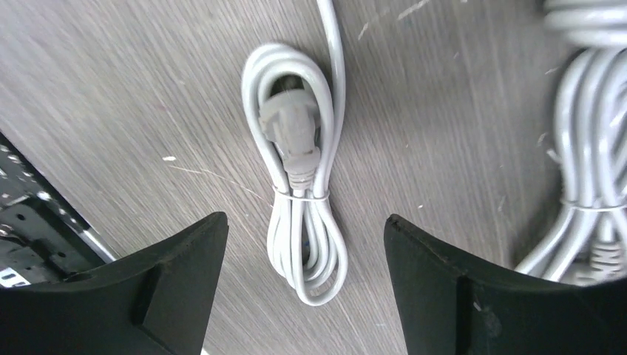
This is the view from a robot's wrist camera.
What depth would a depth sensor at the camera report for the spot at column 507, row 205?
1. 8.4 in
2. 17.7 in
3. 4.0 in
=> 1
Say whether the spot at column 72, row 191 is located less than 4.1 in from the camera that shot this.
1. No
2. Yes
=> 1
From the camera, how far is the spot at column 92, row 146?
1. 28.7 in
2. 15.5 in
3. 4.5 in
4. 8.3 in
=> 4
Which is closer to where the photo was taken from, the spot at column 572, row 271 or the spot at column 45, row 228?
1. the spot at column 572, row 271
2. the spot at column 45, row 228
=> 1
